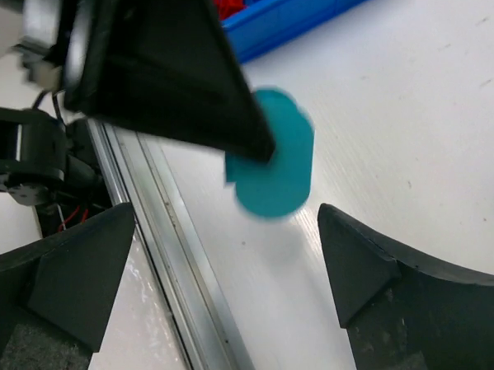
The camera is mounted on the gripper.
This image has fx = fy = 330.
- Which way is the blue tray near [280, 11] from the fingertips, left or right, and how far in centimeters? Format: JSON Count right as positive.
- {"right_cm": 5.6}
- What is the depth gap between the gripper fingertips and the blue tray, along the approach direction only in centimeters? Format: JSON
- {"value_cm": 31.1}
